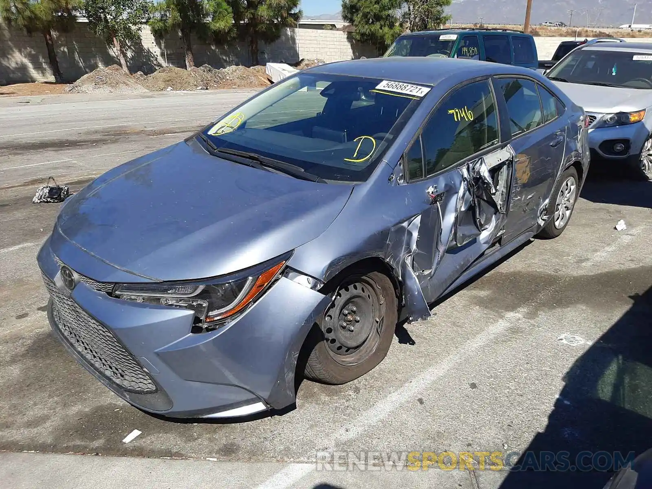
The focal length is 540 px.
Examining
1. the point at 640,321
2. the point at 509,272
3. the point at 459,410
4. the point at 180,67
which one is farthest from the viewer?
the point at 180,67

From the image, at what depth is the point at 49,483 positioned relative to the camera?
250 cm

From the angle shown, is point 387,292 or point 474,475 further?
point 387,292

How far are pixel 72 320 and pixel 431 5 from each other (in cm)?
4056

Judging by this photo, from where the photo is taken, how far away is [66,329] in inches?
116

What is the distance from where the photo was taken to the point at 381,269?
311 cm

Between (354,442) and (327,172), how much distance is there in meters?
1.51

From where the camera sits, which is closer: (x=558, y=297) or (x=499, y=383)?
(x=499, y=383)

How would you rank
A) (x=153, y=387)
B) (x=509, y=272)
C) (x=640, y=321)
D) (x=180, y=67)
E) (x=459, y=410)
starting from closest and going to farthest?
(x=153, y=387) < (x=459, y=410) < (x=640, y=321) < (x=509, y=272) < (x=180, y=67)

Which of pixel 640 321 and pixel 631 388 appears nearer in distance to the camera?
pixel 631 388

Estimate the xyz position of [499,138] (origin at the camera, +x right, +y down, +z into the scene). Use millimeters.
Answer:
(1294, -787, 4027)

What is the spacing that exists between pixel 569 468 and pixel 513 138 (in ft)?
8.04

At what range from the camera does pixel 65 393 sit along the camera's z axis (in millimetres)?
3121

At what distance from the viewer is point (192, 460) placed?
2.66 meters

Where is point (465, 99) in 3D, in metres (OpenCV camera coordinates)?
(0.98, -1.02, 3.80)

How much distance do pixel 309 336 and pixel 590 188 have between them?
6.18m

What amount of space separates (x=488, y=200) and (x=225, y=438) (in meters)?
2.40

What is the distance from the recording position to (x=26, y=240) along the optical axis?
211 inches

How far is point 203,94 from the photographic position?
2433cm

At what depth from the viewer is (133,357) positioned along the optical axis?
249 cm

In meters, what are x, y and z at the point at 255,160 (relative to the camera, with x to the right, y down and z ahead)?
(-0.45, -0.53, 3.42)

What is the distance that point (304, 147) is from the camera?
11.5 ft

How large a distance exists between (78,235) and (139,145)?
7.87m
